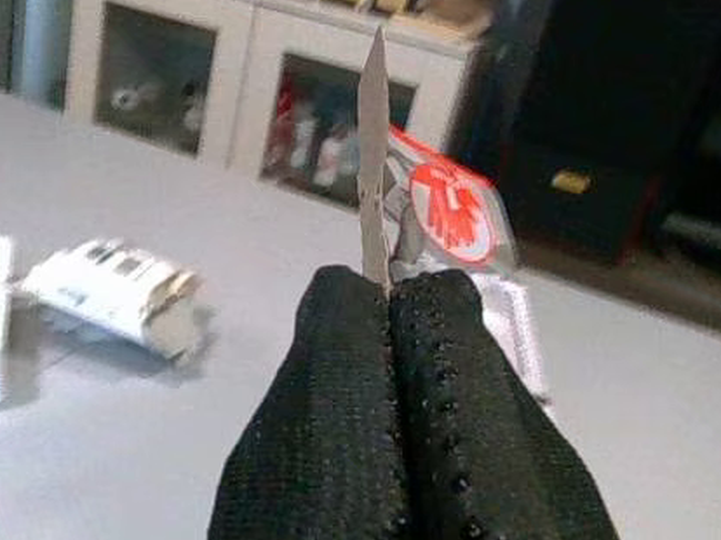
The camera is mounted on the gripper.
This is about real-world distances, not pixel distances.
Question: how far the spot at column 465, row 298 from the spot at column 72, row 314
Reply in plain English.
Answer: It comes to 371 millimeters.

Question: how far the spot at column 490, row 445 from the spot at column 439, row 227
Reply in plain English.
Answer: It comes to 94 millimeters.

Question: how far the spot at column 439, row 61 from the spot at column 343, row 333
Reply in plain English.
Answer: It comes to 1073 millimeters.

